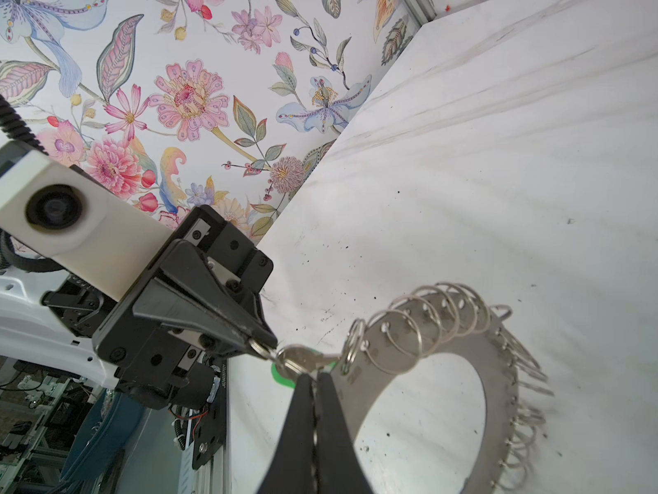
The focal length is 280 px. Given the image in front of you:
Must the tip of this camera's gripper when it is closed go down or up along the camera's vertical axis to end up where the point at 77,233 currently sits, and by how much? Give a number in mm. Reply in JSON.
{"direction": "up", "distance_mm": 52}

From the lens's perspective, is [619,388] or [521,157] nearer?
[619,388]

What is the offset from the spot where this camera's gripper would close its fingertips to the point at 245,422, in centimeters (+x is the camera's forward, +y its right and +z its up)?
(27.5, -10.5, -17.2)

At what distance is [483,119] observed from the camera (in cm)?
32.6

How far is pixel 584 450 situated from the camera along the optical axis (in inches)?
6.29

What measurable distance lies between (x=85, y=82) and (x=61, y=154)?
145 mm

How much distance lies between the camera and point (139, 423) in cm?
65.4

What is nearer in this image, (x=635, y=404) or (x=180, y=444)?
(x=635, y=404)

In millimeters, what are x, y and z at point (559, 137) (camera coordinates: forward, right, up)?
(251, 201, 90)

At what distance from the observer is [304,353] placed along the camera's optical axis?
4.75 inches

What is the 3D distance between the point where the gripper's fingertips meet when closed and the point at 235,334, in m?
0.05

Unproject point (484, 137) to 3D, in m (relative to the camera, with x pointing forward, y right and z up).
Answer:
(0.312, 0.171, 0.115)

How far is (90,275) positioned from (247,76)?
0.56m

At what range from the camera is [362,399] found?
115 millimetres

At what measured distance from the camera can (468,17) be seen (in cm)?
46.1

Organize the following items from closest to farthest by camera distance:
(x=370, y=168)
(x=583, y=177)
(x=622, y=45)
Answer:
(x=583, y=177), (x=622, y=45), (x=370, y=168)

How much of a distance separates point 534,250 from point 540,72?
0.668ft

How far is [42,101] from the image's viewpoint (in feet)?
1.56

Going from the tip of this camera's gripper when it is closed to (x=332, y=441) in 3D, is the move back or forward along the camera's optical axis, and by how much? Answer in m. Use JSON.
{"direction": "back", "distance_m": 0.029}

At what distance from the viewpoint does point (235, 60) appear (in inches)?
21.65

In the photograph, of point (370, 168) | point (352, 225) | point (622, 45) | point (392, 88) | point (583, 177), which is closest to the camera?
point (583, 177)

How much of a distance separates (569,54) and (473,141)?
0.11 metres

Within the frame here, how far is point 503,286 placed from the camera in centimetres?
22.5

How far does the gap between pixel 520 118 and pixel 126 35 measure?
65.4 cm

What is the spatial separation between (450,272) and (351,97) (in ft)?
1.75

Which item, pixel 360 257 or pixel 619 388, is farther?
pixel 360 257

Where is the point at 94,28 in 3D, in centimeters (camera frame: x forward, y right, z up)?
(45.8, -42.8, 37.3)
